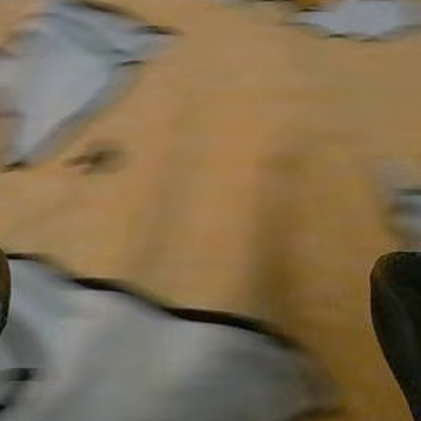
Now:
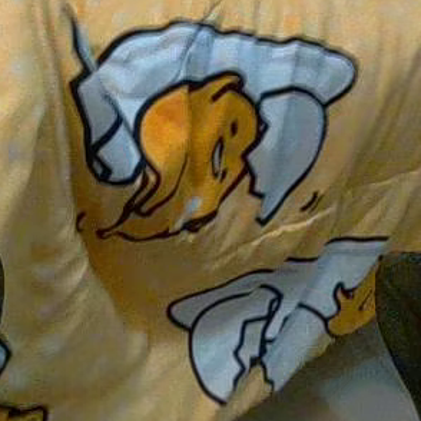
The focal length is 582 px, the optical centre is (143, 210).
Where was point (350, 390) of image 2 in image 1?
out of view
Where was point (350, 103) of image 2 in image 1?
out of view
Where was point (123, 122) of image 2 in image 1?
hidden
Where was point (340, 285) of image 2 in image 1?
out of view
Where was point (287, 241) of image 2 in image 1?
out of view
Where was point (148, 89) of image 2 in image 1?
hidden
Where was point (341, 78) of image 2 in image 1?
out of view
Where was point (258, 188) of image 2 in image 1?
out of view
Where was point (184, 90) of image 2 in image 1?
out of view
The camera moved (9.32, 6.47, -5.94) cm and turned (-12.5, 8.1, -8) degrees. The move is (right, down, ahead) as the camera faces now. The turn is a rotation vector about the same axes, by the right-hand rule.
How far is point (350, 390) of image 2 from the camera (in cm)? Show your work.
Match in image 1: out of view, so can't triangulate
Depth: about 87.8 cm
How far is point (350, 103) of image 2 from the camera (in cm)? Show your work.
Match in image 1: out of view, so can't triangulate
Depth: about 46.4 cm
